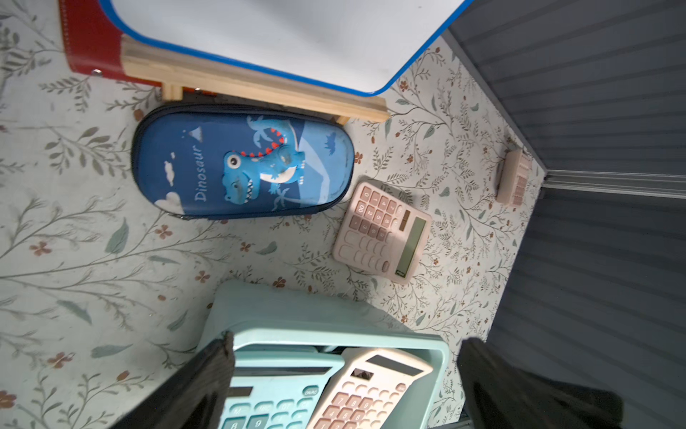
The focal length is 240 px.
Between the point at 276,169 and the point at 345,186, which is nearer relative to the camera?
the point at 276,169

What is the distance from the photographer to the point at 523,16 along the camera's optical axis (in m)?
0.36

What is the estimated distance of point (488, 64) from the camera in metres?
0.47

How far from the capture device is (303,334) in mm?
189

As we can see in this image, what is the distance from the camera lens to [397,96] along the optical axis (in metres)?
0.37

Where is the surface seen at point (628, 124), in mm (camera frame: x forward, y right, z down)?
(461, 549, -161)

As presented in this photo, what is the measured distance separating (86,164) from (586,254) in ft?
3.19

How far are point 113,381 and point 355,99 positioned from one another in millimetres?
371

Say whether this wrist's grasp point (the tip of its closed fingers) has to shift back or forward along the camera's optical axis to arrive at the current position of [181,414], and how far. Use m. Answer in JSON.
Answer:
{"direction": "back", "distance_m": 0.026}

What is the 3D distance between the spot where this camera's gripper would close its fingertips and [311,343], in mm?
112

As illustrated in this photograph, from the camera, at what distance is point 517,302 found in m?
0.71

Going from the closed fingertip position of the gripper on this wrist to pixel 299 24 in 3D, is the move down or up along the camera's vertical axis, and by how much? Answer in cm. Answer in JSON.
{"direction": "up", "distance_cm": 17.4}

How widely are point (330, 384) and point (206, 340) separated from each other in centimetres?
13.4

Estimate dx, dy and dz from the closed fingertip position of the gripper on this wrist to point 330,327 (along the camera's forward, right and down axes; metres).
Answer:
(0.114, -0.011, 0.042)

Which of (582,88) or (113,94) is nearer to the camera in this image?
(113,94)

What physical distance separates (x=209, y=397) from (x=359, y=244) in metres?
0.29

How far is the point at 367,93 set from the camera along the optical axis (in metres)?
0.24

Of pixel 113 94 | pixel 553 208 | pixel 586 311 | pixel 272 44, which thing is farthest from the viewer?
pixel 553 208

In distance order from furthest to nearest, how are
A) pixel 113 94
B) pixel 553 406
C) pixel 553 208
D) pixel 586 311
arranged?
1. pixel 553 208
2. pixel 586 311
3. pixel 113 94
4. pixel 553 406

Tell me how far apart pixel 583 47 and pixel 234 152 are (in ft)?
1.71

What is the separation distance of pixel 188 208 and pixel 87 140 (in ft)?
0.32

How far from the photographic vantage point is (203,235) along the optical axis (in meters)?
0.27

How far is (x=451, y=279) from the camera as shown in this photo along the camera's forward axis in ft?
1.76

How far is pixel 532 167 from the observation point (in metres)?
0.64

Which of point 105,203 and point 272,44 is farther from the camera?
point 105,203

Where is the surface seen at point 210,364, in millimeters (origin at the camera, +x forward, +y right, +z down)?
(83, -46, 49)

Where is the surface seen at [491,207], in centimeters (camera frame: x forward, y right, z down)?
(56.9, 35.3, -1.4)
